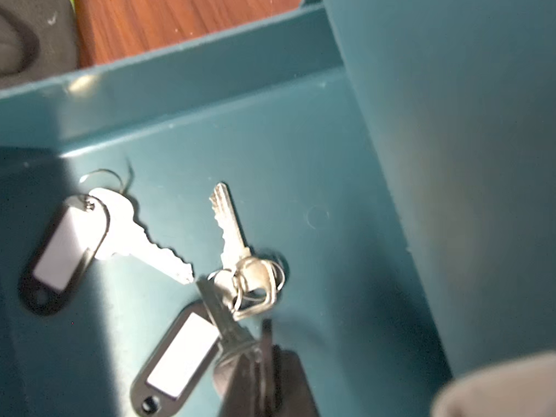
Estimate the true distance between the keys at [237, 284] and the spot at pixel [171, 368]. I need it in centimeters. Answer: About 4.2 centimeters
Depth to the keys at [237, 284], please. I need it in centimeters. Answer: About 16.5 centimeters
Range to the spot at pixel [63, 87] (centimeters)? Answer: About 10.1 centimeters
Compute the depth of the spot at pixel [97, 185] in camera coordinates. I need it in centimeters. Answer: About 15.6 centimeters
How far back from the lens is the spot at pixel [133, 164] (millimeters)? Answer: About 159 millimeters
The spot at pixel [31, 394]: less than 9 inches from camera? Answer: Yes
